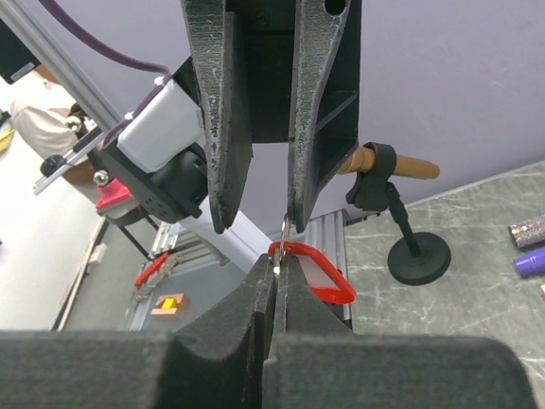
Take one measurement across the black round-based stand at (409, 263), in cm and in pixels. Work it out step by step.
True span ~ 10.8 cm
Opposite edges: (390, 273), (446, 245)
Span in the image = sqrt((446 - 390)**2 + (273 - 245)**2) = 63 px
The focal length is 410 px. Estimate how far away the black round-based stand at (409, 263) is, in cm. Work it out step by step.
Distance = focal length * true span / span in the image = 410 * 10.8 / 63 = 70.3 cm
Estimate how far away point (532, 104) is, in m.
0.728
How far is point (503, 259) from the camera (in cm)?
66.1
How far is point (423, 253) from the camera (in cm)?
72.4
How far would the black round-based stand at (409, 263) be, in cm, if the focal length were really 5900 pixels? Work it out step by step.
Distance = focal length * true span / span in the image = 5900 * 10.8 / 63 = 1011.4 cm
